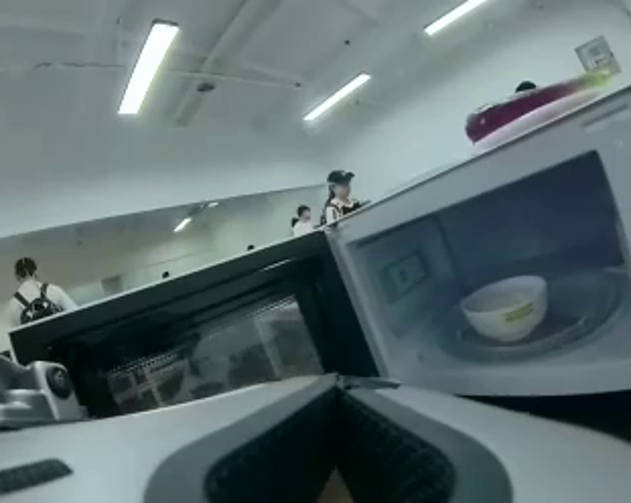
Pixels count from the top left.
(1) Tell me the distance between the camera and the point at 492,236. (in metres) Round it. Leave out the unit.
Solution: 0.5
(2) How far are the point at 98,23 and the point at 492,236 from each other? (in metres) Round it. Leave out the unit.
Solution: 3.5
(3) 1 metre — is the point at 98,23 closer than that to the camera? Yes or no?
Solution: no
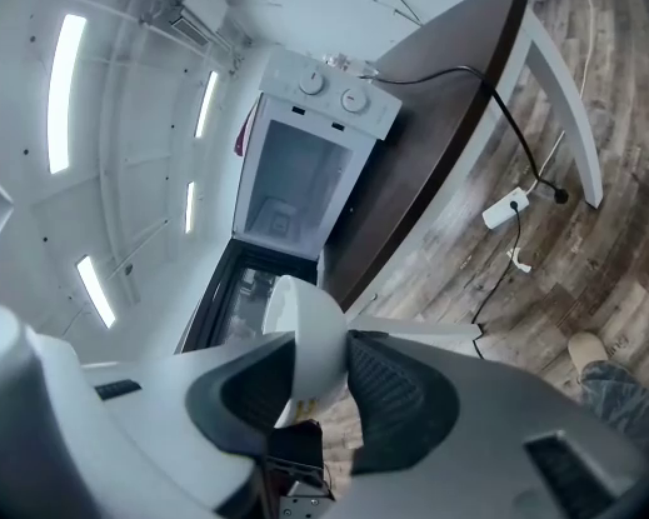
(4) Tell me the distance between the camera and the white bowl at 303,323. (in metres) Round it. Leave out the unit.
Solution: 0.1
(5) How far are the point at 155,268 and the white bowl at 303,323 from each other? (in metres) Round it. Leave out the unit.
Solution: 5.1
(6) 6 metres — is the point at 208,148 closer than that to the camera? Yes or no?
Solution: yes
